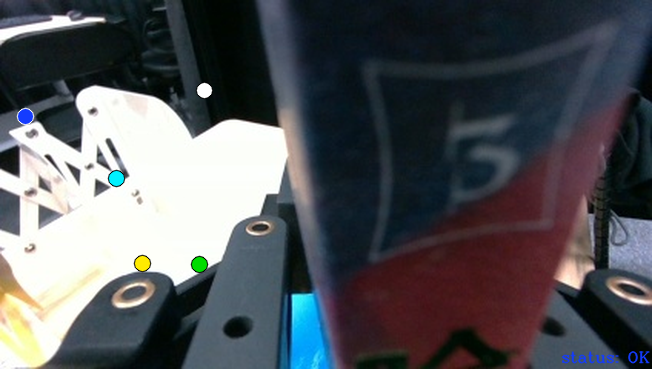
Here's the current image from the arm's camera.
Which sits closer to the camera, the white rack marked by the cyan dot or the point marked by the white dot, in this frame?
the white rack marked by the cyan dot
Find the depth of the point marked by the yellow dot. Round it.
36 cm
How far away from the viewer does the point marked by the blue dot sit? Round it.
118 cm
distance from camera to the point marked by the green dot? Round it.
35 cm
